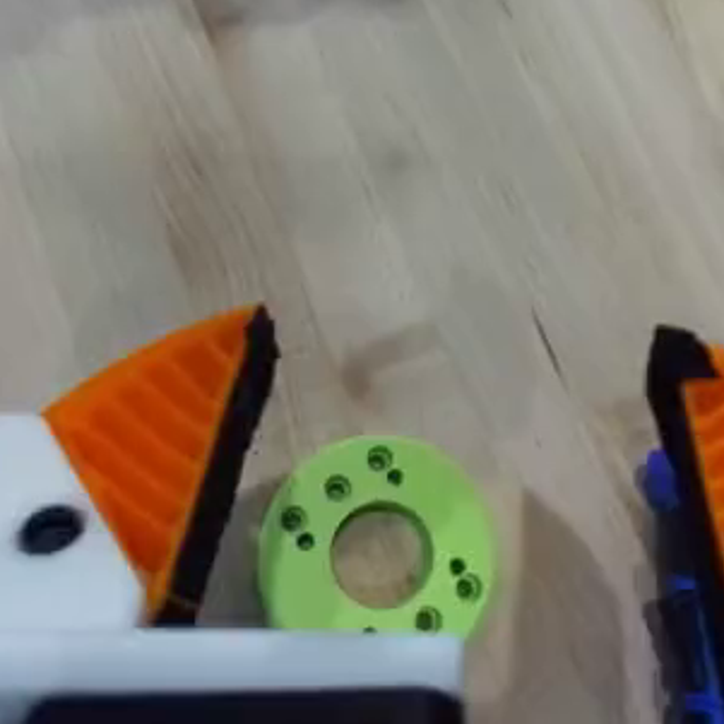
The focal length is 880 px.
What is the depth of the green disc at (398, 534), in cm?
32.4
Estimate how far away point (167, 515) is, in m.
0.157
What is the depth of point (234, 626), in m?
0.328
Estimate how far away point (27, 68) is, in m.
0.376
